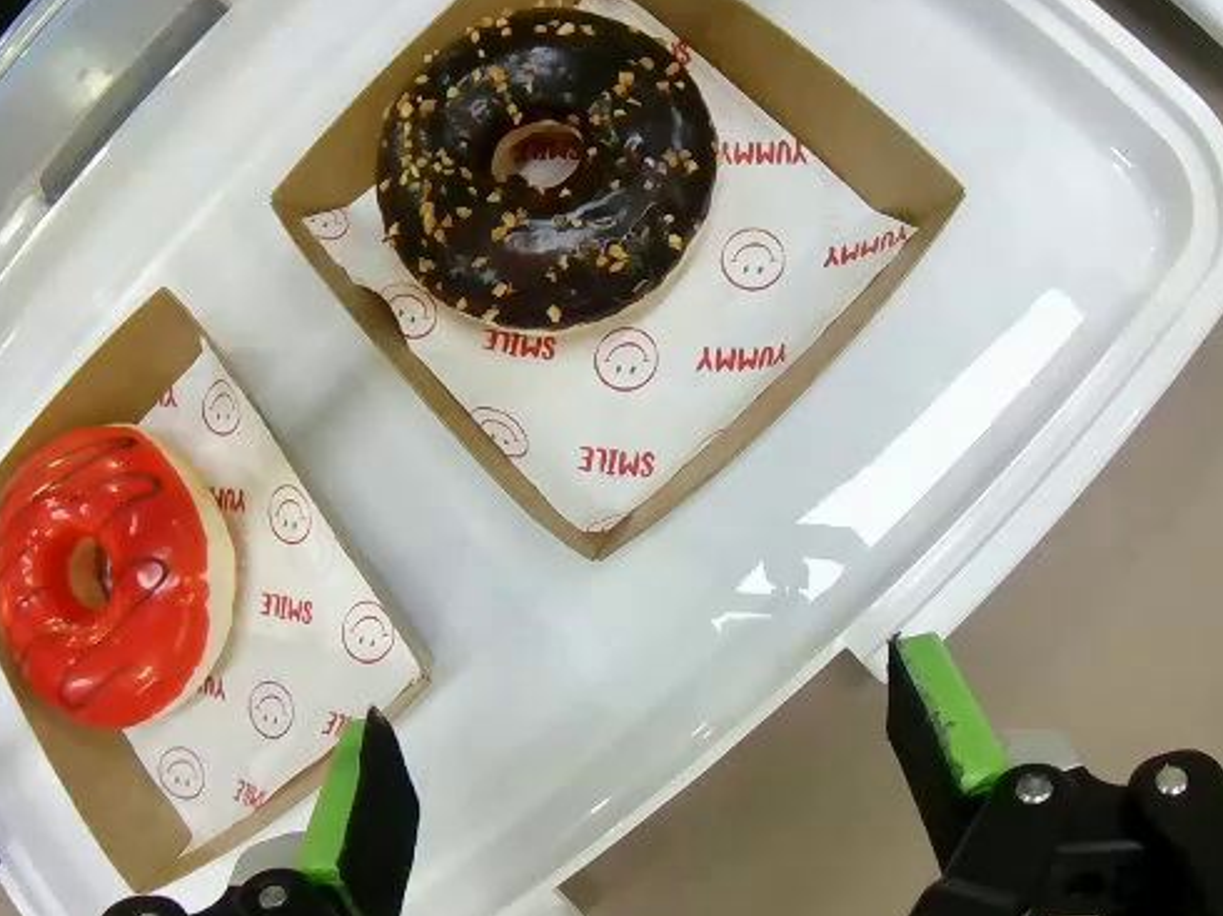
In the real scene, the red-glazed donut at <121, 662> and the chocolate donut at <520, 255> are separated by 169 mm, point to point.
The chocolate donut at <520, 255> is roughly 90 mm across.
